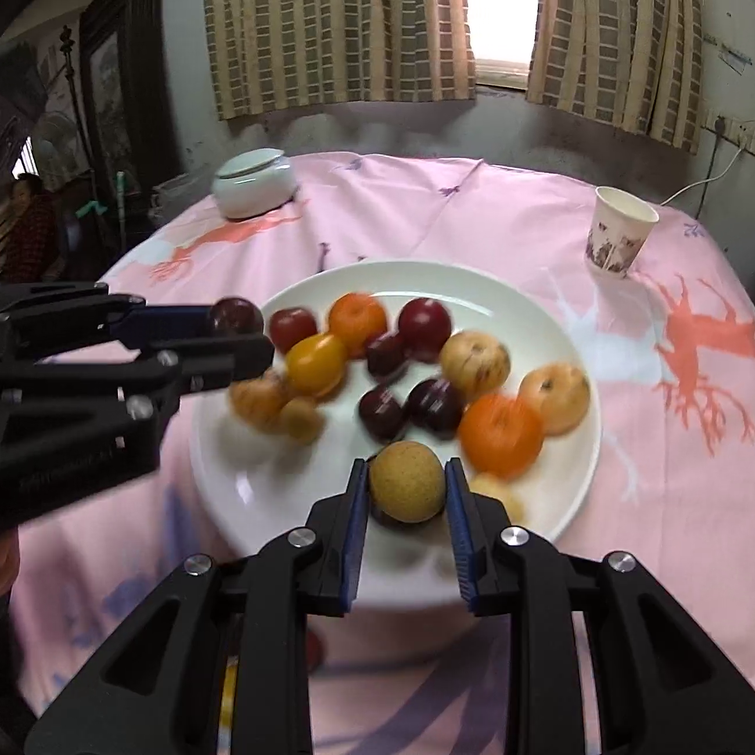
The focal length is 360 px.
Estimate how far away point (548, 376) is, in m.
0.199
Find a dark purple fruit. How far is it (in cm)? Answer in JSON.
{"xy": [383, 417], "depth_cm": 19.8}
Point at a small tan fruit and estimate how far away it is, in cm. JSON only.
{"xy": [473, 360], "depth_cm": 21.0}
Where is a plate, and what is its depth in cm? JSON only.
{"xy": [261, 486], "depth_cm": 19.3}
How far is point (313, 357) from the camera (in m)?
0.216
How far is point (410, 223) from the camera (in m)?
0.399
